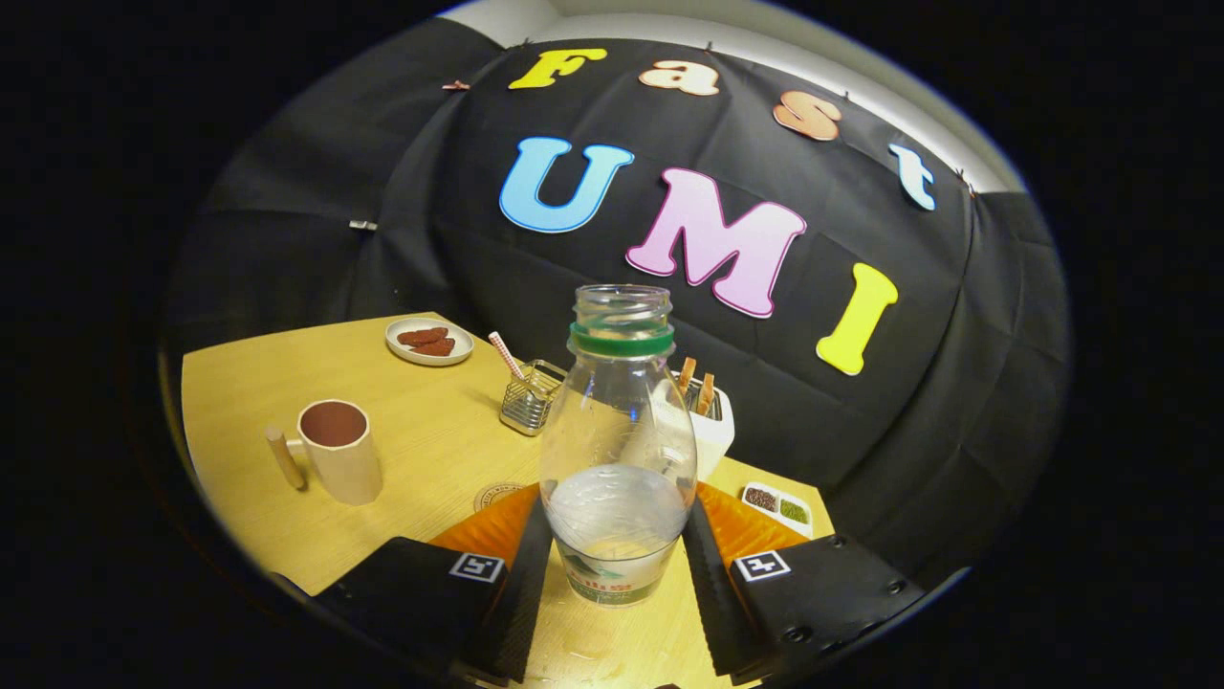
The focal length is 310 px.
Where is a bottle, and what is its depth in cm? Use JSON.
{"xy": [618, 453], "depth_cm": 9.2}
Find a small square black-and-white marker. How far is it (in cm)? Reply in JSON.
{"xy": [478, 567], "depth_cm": 6.2}
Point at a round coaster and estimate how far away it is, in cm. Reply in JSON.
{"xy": [494, 491], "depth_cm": 33.3}
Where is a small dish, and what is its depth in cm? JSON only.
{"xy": [409, 323], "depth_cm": 66.4}
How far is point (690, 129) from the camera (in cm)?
56.4
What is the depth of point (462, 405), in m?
0.491
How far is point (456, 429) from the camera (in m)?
0.423
